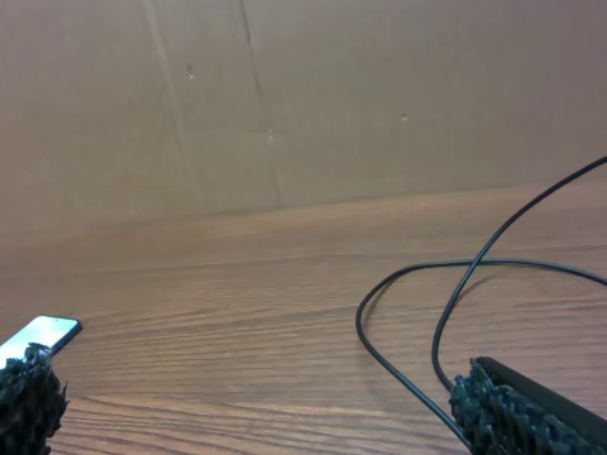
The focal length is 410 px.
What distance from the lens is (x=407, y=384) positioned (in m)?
0.307

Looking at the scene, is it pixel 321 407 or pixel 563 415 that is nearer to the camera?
pixel 563 415

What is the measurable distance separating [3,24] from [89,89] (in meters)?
0.162

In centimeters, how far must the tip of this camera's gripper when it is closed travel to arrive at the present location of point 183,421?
26.0

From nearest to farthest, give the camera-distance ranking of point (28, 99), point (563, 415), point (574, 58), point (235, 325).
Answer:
point (563, 415)
point (235, 325)
point (574, 58)
point (28, 99)

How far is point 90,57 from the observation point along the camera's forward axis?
0.594 metres

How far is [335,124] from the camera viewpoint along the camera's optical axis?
58.7 cm

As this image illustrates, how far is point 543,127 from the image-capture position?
21.59 inches

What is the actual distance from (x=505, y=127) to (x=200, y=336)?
1.517 ft

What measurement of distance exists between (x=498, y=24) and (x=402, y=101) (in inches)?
5.36

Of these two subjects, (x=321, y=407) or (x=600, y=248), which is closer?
(x=321, y=407)

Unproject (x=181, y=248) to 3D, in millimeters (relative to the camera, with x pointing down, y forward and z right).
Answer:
(30, 585, -178)

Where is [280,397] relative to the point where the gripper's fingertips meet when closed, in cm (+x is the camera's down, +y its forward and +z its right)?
(9.8, 22.5, -1.0)

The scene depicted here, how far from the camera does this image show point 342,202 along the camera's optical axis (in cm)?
63.0

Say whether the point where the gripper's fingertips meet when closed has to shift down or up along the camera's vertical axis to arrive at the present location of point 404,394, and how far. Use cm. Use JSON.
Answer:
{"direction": "down", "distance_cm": 8.8}

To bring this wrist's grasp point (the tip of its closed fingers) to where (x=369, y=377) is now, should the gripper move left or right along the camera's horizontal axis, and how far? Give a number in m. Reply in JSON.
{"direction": "right", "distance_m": 0.060}

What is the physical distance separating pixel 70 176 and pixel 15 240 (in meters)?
0.190

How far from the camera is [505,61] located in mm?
522

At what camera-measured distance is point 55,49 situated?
0.597 m

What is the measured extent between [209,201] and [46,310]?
287 mm

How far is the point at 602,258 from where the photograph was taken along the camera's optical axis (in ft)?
1.343

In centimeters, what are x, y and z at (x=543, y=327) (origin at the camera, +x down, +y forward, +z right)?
(8.0, 34.3, 19.0)

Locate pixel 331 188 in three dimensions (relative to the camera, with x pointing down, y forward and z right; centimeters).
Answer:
(-5.8, 62.9, 4.2)

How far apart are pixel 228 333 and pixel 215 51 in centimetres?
39.3

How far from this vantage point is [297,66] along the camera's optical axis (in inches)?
22.08

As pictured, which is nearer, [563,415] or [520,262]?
[563,415]

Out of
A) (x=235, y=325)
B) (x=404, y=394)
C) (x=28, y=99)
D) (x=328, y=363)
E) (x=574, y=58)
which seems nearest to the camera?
(x=404, y=394)
